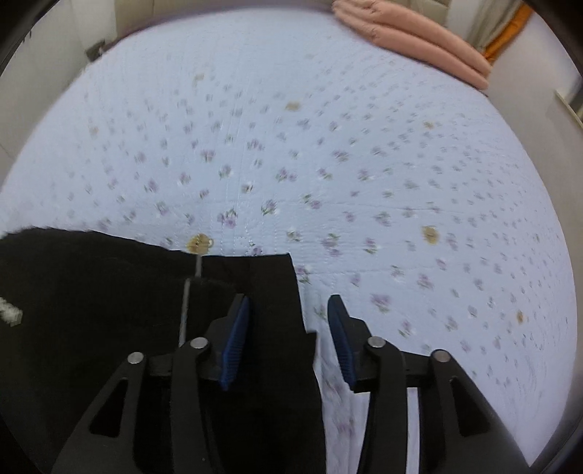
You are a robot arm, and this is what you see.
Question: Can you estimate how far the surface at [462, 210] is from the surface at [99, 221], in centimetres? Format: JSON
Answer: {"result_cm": 43}

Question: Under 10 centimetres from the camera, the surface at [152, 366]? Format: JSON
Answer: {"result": true}

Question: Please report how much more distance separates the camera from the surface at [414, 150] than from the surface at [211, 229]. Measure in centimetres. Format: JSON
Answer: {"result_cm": 7}

